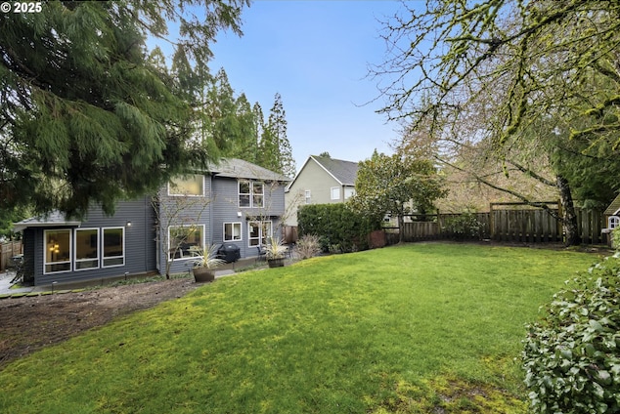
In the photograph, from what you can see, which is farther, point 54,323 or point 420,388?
point 54,323

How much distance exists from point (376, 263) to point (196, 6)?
23.9 feet

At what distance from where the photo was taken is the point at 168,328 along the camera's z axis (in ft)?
14.0

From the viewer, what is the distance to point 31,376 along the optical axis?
10.3 feet

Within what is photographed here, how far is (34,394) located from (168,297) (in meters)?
3.70

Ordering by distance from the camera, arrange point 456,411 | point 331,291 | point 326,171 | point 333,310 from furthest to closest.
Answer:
point 326,171
point 331,291
point 333,310
point 456,411

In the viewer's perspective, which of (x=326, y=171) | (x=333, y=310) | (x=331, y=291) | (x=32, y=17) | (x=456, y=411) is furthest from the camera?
(x=326, y=171)

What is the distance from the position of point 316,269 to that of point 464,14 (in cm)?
621

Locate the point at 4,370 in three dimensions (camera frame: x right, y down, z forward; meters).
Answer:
(-3.83, 2.06, 3.35)

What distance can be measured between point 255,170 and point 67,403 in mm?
16055

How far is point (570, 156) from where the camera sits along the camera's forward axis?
7269 millimetres

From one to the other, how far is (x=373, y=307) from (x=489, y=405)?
2310 millimetres

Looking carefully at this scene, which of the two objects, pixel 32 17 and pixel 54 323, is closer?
pixel 32 17

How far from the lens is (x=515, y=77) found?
294cm

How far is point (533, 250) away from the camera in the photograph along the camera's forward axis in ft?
28.3

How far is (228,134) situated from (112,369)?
3.89 metres

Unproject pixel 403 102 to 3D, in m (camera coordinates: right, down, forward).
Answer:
(1.09, -1.23, 3.12)

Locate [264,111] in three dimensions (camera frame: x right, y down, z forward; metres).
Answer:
(-5.64, -11.85, 33.26)

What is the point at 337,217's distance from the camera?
1615 centimetres

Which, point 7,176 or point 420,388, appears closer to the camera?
point 420,388

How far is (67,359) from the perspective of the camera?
346 cm

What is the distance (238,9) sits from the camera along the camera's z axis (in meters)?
4.78

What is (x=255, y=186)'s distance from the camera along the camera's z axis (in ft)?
57.9
